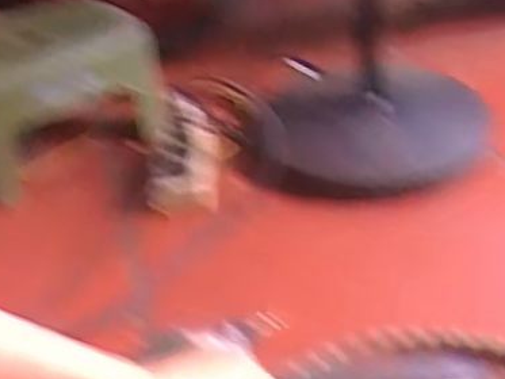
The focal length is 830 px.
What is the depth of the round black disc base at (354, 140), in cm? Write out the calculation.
Edge pixels: (251, 152), (489, 117)
Real span ≈ 27.6 cm
Span in pixels = √((489 - 251)² + (152 - 117)²) = 241 px
Distance from the camera = focal length · real span / span in pixels = 830 · 27.6 / 241 = 95.1 cm
